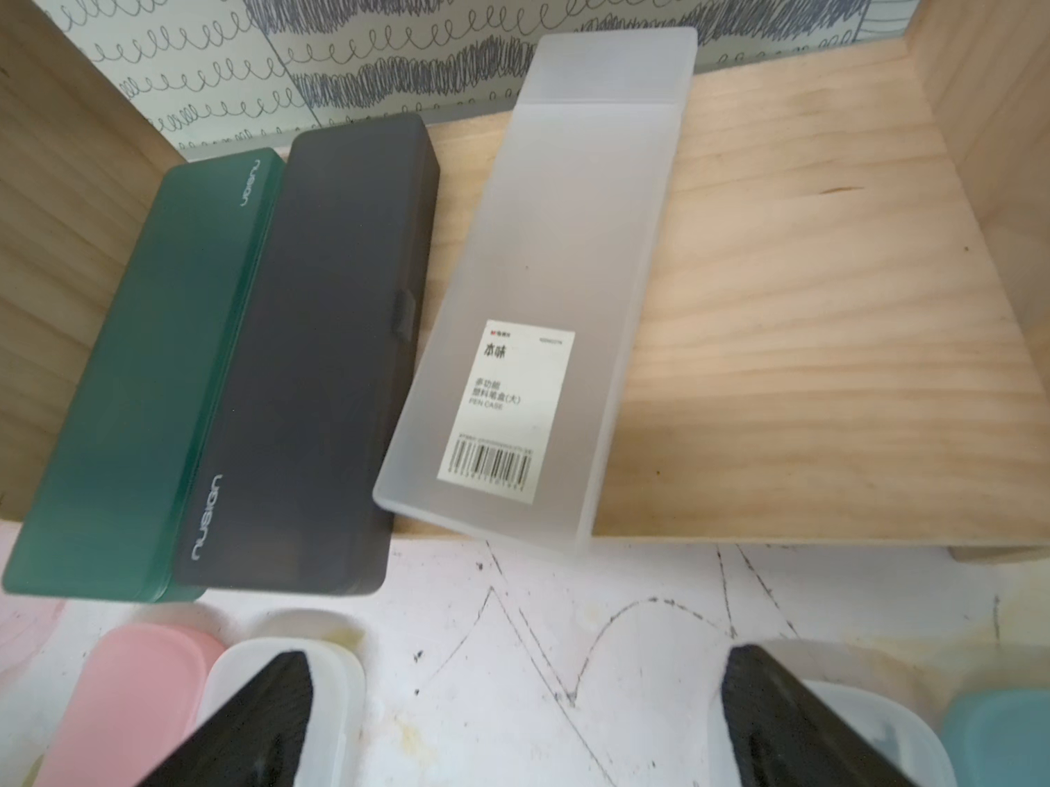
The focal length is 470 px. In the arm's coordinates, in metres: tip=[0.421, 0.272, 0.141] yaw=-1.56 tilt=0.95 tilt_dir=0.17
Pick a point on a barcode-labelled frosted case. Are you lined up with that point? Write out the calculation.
Barcode-labelled frosted case: pixel (531, 288)
Spot straight below the gripper: (575, 667)
Gap right in the image ≈ 0.000 m
Gap up in the image ≈ 0.114 m
Image right, in the arm's axes = (cos(yaw), sin(yaw)) = (cos(-1.56), sin(-1.56)) = (0.011, -1.000)
Image up, in the arm's axes = (-sin(yaw), cos(yaw)) = (1.000, 0.011)
Move = gap right * image right + gap up * image up = 0.000 * (0.011, -1.000) + 0.114 * (1.000, 0.011) = (0.114, 0.001) m
New position = tip + move = (0.421, 0.272) + (0.114, 0.001) = (0.535, 0.273) m
Distance to move = sqrt(0.114^2 + 0.001^2) = 0.114 m
Lined up (within 0.02 m)? 0.114 >= 0.02, so no
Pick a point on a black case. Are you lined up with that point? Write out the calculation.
Black case: pixel (314, 361)
Spot straight below the gripper: (575, 667)
Gap right in the image ≈ -0.083 m
Gap up in the image ≈ 0.096 m
Image right, in the arm's axes = (cos(yaw), sin(yaw)) = (cos(-1.56), sin(-1.56)) = (0.011, -1.000)
Image up, in the arm's axes = (-sin(yaw), cos(yaw)) = (1.000, 0.011)
Move = gap right * image right + gap up * image up = -0.083 * (0.011, -1.000) + 0.096 * (1.000, 0.011) = (0.095, 0.084) m
New position = tip + move = (0.421, 0.272) + (0.095, 0.084) = (0.516, 0.356) m
Distance to move = sqrt(0.095^2 + 0.084^2) = 0.127 m
Lined up (within 0.02 m)? 0.127 >= 0.02, so no
